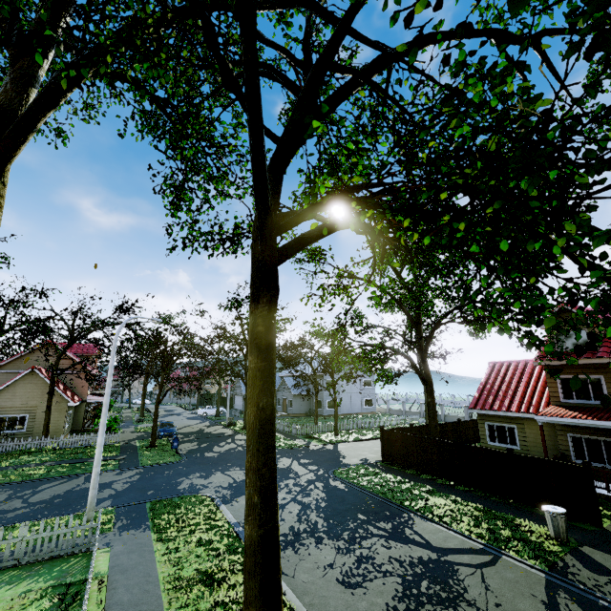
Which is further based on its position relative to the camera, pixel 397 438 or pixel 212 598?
pixel 397 438

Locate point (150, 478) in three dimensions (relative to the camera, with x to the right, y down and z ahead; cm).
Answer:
(-900, 1005, 1772)

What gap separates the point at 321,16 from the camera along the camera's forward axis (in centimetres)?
860

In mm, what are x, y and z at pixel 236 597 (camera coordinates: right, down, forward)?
(-1771, 7462, 7816)

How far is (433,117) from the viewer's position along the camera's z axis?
3955 millimetres

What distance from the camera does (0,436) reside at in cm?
2577

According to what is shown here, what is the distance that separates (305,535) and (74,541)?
301 inches

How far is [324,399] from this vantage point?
44.7 m

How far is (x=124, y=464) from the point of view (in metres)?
20.7

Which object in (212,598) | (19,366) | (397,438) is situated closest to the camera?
(212,598)

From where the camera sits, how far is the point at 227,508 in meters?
13.6

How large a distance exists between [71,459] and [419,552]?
77.5 ft

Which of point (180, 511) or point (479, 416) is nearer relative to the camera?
point (180, 511)

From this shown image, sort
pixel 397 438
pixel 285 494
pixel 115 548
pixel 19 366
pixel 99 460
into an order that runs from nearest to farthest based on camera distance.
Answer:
1. pixel 115 548
2. pixel 99 460
3. pixel 285 494
4. pixel 397 438
5. pixel 19 366

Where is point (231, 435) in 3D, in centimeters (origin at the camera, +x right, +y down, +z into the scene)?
(-767, 1352, 3169)

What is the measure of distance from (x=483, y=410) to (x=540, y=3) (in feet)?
67.2

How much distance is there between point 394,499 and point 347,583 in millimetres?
6587

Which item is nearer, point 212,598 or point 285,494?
point 212,598

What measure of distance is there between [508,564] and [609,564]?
2.91 metres

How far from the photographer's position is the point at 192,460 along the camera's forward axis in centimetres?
2175

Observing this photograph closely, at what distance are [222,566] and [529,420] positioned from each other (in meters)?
18.8

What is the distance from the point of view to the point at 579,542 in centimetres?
1037

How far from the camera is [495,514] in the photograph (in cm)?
1264
